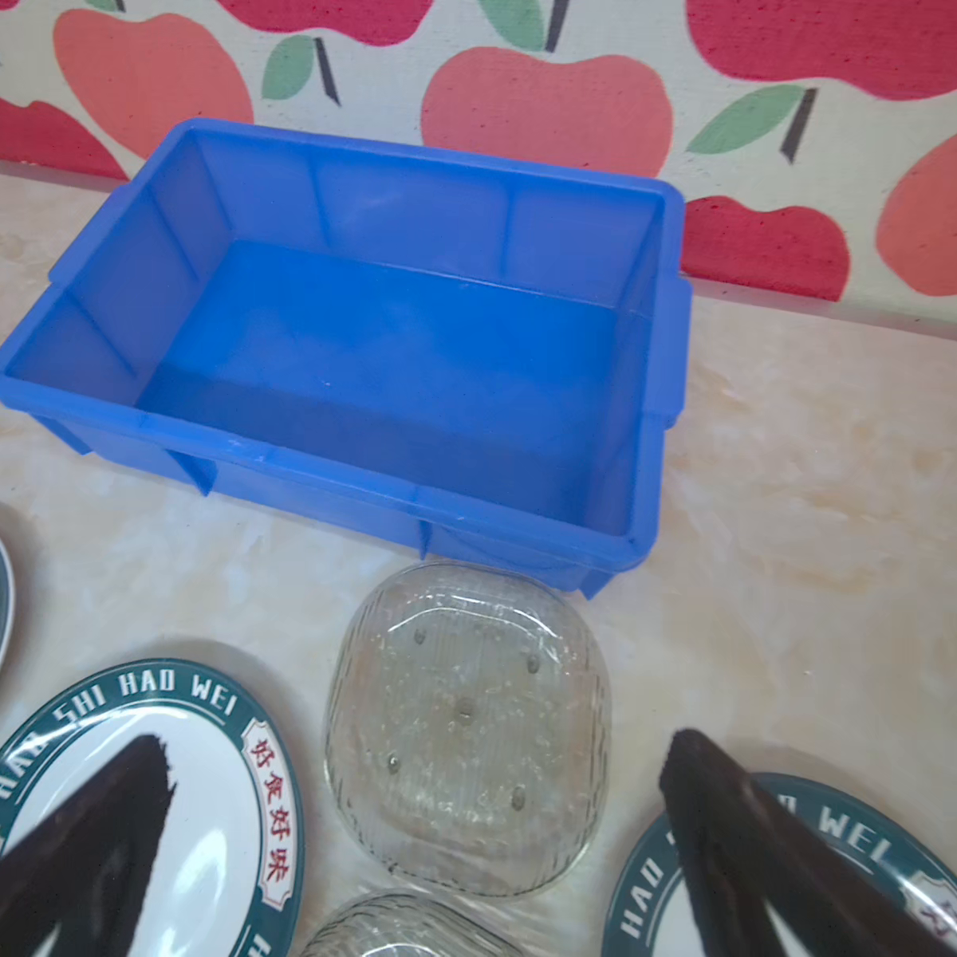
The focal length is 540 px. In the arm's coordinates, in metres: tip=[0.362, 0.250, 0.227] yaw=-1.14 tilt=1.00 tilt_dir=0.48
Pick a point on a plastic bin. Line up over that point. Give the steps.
Plastic bin: pixel (656, 332)
Going straight down, the gripper lands at: (442, 780)
Gap right in the image ≈ 0.122 m
Gap up in the image ≈ 0.191 m
Image right, in the arm's axes = (cos(yaw), sin(yaw)) = (cos(-1.14), sin(-1.14)) = (0.418, -0.909)
Image up, in the arm's axes = (-sin(yaw), cos(yaw)) = (0.909, 0.418)
Move = gap right × image right + gap up × image up = 0.122 × (0.418, -0.909) + 0.191 × (0.909, 0.418) = (0.225, -0.031) m
Target = tip + move = (0.362, 0.250) + (0.225, -0.031) = (0.587, 0.219) m
Length of the move = √(0.225² + (-0.031)²) = 0.227 m
Lined up before the move (within 0.02 m)? 0.227 ≥ 0.02, so no
